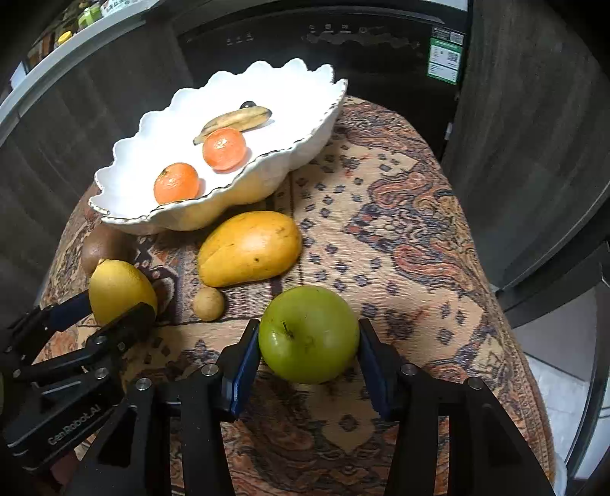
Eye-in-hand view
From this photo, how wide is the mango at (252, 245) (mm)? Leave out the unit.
45
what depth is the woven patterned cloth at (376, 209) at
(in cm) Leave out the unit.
17.5
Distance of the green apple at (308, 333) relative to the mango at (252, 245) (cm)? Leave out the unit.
6.9
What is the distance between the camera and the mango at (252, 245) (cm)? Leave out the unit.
13.8
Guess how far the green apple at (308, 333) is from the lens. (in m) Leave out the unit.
0.092
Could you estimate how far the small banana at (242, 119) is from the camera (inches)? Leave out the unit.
8.9
